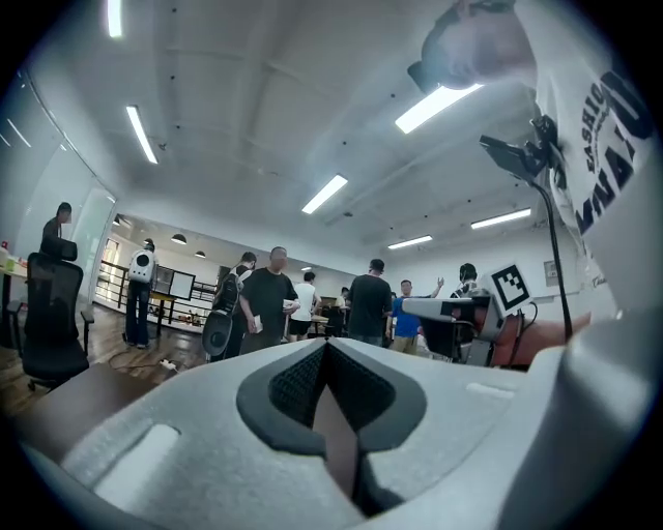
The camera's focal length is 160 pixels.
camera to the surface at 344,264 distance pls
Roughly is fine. The photo places the surface at 344,264 at a depth of 480 centimeters.
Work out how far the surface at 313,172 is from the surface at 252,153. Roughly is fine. The distance separating the surface at 313,172 and the surface at 252,153 is roughly 130 centimeters.
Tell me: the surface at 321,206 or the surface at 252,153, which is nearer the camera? Comparing the surface at 321,206 with the surface at 252,153, the nearer to the camera is the surface at 252,153.
